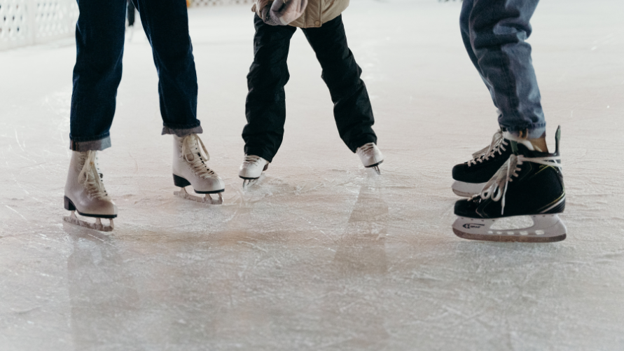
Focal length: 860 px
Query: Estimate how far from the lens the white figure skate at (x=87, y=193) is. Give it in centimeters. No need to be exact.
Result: The depth is 249 centimeters.
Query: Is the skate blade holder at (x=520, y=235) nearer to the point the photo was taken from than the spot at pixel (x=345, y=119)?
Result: yes
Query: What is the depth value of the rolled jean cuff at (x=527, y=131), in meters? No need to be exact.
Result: I'd say 2.27 meters.
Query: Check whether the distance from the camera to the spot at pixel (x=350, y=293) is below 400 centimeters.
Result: yes
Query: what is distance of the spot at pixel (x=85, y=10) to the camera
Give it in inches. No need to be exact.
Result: 94 inches or so.
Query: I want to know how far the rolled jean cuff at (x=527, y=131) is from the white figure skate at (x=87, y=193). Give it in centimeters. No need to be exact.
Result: 125 centimeters or so.
